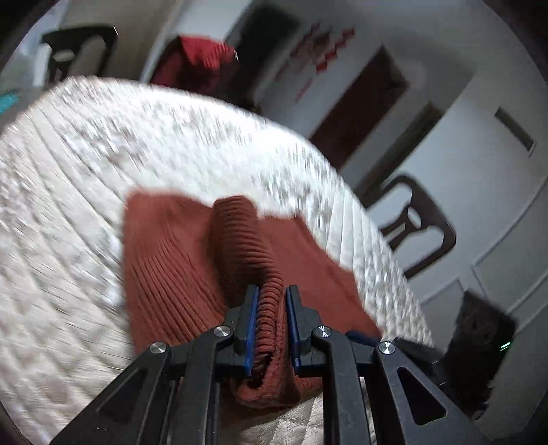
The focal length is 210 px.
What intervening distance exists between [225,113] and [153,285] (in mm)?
504

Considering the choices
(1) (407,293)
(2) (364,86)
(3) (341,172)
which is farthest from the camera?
(3) (341,172)

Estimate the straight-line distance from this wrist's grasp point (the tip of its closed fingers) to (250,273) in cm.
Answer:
2.0

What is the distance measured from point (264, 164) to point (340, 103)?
2291 mm

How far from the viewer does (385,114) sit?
2.291 meters

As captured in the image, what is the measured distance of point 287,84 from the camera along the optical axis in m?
2.431

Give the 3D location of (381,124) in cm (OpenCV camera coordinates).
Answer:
(154.6, -154.9, 236.4)

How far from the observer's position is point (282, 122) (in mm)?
2536

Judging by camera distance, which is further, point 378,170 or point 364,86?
point 378,170

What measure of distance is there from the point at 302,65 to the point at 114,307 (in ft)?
10.560

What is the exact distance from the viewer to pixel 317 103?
211.1 centimetres

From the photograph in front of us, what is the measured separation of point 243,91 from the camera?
2.988m

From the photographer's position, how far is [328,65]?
186.0cm

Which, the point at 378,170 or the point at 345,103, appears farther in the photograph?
the point at 378,170

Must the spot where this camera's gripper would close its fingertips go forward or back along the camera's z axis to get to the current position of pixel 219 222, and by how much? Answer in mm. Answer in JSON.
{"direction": "forward", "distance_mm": 31}

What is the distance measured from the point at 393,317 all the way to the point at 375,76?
2.706 m

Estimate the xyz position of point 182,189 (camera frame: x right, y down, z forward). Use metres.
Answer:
(-0.105, -0.055, 0.229)

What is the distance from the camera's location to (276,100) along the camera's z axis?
2.622 meters

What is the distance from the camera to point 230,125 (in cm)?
43.5

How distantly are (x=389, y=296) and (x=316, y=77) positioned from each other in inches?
105.93

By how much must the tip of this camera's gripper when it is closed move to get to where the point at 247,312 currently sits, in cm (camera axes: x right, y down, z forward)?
(-1.1, 0.2, -3.5)

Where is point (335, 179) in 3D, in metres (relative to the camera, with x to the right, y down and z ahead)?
(0.182, -0.157, 0.563)

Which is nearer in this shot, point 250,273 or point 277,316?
point 277,316

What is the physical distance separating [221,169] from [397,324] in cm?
38.0

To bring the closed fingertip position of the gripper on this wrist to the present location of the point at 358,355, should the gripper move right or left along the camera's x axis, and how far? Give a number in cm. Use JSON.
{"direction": "right", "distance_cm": 3.6}

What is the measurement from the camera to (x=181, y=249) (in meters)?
0.160

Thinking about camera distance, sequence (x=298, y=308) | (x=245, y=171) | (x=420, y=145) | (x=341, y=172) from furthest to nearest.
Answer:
(x=341, y=172), (x=420, y=145), (x=245, y=171), (x=298, y=308)
